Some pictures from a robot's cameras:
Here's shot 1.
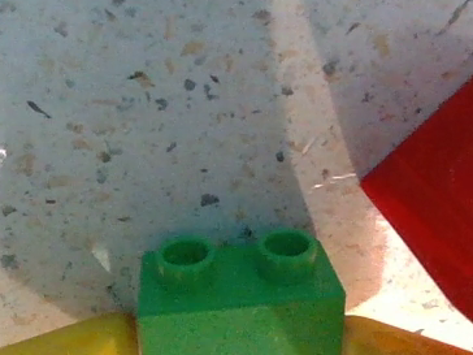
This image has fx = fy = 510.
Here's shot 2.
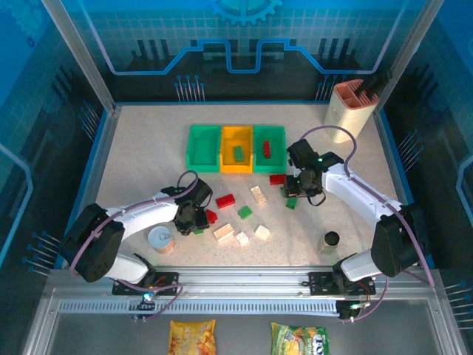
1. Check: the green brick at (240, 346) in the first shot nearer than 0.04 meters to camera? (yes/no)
no
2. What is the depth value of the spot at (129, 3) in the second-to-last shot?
about 0.070 meters
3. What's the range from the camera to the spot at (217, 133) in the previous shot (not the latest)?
about 0.080 meters
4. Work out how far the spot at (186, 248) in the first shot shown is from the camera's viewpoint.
about 0.083 meters
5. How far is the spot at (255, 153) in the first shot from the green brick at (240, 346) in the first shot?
about 0.030 meters
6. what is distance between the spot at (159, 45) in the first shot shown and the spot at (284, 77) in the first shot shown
about 0.019 meters
